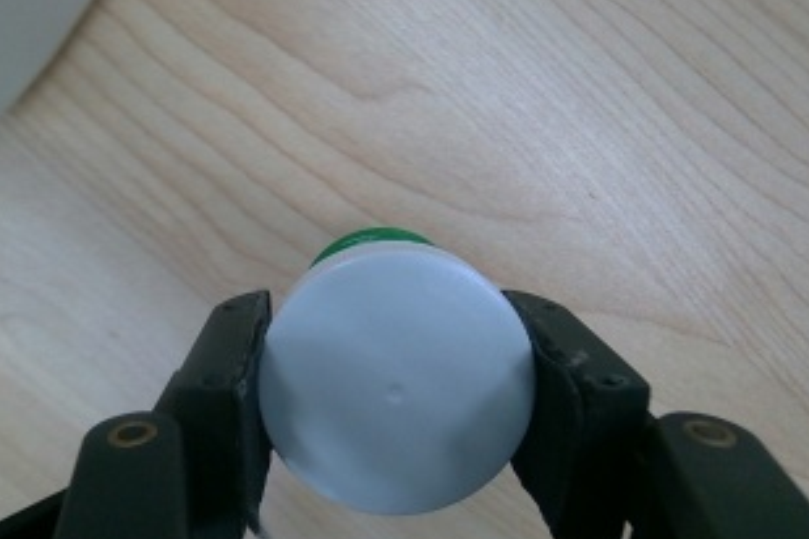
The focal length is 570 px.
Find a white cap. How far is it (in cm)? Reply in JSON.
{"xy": [396, 365], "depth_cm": 7.7}
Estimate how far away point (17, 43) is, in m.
0.13
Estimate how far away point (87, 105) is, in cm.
15.6
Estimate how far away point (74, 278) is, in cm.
16.7
